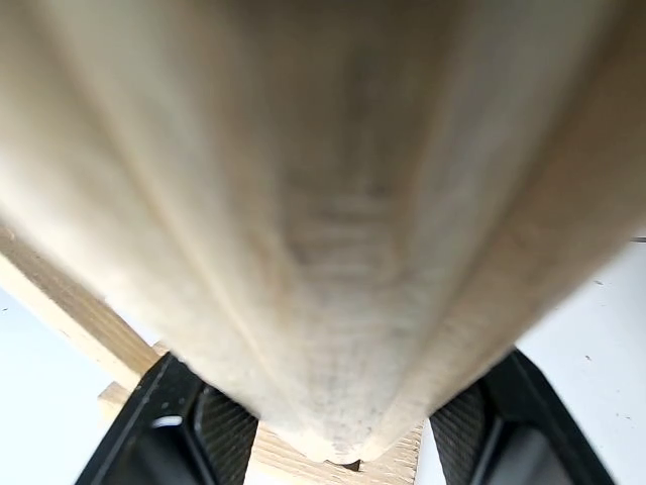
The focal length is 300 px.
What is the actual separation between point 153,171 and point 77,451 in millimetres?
276

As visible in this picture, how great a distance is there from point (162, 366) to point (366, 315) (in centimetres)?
4.4

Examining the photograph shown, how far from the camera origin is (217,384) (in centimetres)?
6.1

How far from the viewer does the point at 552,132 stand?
0.036 m

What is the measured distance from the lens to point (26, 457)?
0.681ft

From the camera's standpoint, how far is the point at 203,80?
32 mm

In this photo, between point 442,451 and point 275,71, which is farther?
point 442,451

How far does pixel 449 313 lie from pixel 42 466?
0.296 m

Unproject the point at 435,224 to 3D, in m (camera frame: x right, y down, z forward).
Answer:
(0.013, -0.005, 0.039)

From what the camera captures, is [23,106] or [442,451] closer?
[23,106]

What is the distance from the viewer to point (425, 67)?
3.2cm

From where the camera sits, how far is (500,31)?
0.102 ft

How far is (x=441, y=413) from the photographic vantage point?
2.75 inches

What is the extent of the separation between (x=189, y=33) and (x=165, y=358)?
0.057 meters

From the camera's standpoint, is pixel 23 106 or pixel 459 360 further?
pixel 459 360

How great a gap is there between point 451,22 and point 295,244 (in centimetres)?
2.9

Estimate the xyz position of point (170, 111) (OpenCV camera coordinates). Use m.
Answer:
(-0.018, -0.016, 0.033)

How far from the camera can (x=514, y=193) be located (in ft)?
0.128

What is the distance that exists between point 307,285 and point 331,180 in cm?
1.6

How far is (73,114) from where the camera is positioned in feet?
0.112

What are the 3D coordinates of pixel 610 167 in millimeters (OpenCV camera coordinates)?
(34, -12, 38)
